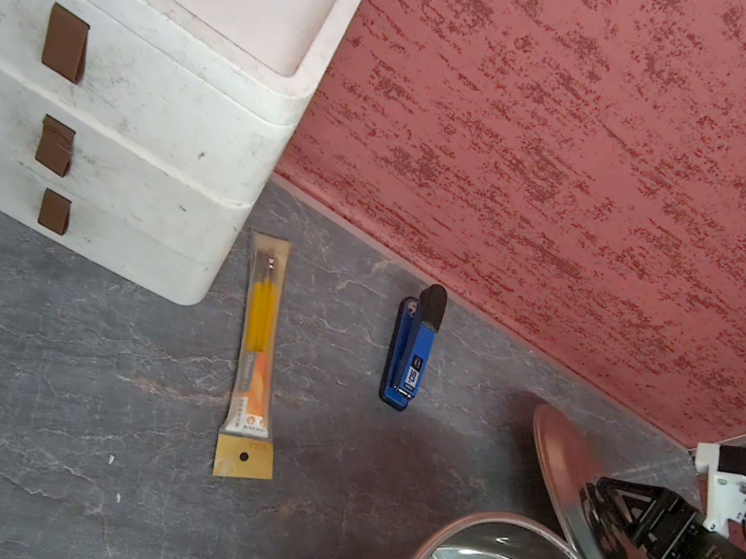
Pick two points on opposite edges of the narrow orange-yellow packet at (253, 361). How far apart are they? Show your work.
Actual size ≈ 25.5 cm
Opposite edges: (241, 478), (267, 235)
Apparent size = sqrt((267 - 241)^2 + (478 - 235)^2) = 244 px
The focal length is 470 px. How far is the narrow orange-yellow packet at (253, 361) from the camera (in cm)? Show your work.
Distance = focal length * actual size / apparent size = 470 * 25.5 / 244 = 49.1 cm
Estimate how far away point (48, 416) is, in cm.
36.9
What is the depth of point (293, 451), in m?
0.463
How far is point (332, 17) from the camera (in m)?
0.320
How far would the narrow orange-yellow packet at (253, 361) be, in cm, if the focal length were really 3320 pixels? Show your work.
Distance = focal length * actual size / apparent size = 3320 * 25.5 / 244 = 347.0 cm
